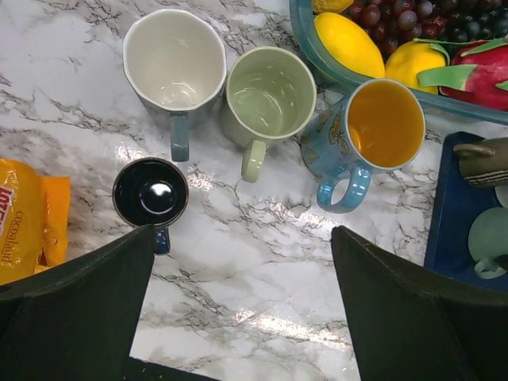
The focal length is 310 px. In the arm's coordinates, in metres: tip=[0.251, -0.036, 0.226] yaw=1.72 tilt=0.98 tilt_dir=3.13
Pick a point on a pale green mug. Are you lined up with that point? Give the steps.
Pale green mug: at (268, 103)
Spot straight below the gripper: (207, 226)
Offset right in the image ≈ 0.070 m
Offset up in the image ≈ 0.146 m
Image right, in the arm's axes = (cos(yaw), sin(yaw)) = (cos(1.72), sin(1.72)) = (-0.149, 0.989)
Image up, in the arm's axes = (-sin(yaw), cos(yaw)) = (-0.989, -0.149)
Move = offset right * image right + offset up * image up = 0.070 * (-0.149, 0.989) + 0.146 * (-0.989, -0.149) = (-0.155, 0.047) m
Goal = tip + move = (0.251, -0.036) + (-0.155, 0.047) = (0.096, 0.011) m
Length of the move = sqrt((-0.155)^2 + 0.047^2) = 0.162 m
Lined up (within 0.02 m)? 0.162 >= 0.02, so no
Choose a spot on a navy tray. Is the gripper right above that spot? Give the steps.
Navy tray: at (459, 202)
Spot straight below the gripper: (207, 226)
Offset right in the image ≈ 0.346 m
Offset up in the image ≈ 0.031 m
Image right, in the arm's axes = (cos(yaw), sin(yaw)) = (cos(1.72), sin(1.72)) = (-0.149, 0.989)
Image up, in the arm's axes = (-sin(yaw), cos(yaw)) = (-0.989, -0.149)
Move = offset right * image right + offset up * image up = 0.346 * (-0.149, 0.989) + 0.031 * (-0.989, -0.149) = (-0.082, 0.338) m
Goal = tip + move = (0.251, -0.036) + (-0.082, 0.338) = (0.169, 0.302) m
Length of the move = sqrt((-0.082)^2 + 0.338^2) = 0.348 m
Lined up (within 0.02 m)? 0.348 >= 0.02, so no
